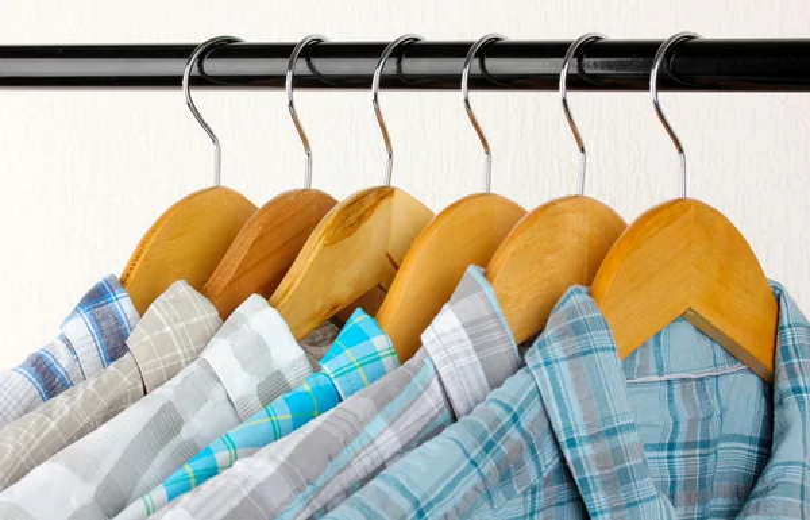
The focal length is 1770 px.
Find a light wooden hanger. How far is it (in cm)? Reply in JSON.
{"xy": [686, 273], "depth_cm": 103.0}
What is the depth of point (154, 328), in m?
1.043
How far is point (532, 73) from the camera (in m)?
1.038
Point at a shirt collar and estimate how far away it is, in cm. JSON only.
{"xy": [471, 343], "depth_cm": 97.9}
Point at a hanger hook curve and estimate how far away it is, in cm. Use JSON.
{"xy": [658, 104], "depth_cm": 101.3}
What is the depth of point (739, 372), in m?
1.074
